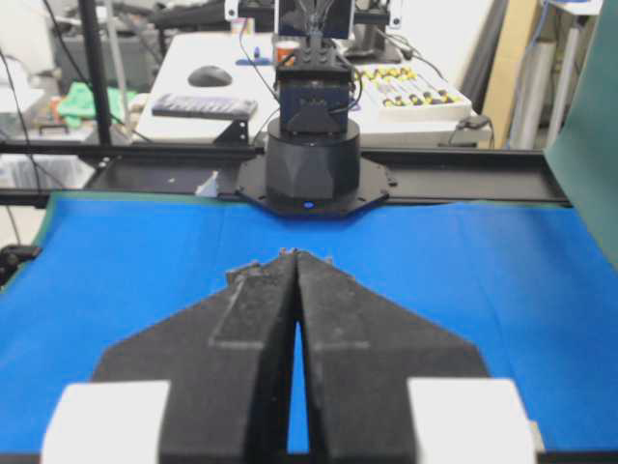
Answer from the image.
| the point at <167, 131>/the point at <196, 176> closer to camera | the point at <196, 176> |
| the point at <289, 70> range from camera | 28.1 inches |
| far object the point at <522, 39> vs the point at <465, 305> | the point at <522, 39> |
